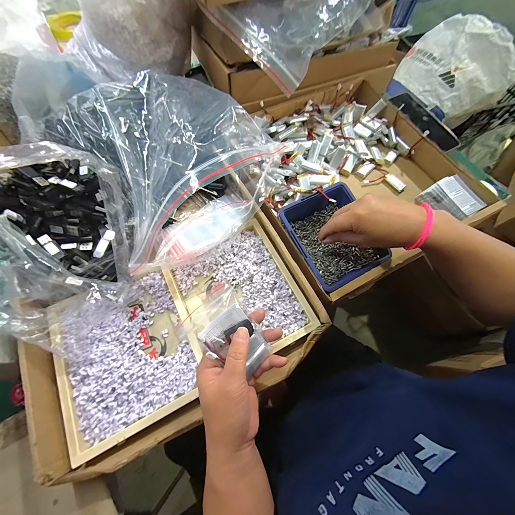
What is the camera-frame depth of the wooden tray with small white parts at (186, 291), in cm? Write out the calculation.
Edges: (61, 408), (289, 269)
True size parallel to the image plane ~ 37.2 cm
Size in the image = sqrt((289 - 61)**2 + (408 - 269)**2) = 267 px
Focal length ~ 230 px
Distance = focal length * true size / size in the image = 230 * 37.2 / 267 = 32.0 cm
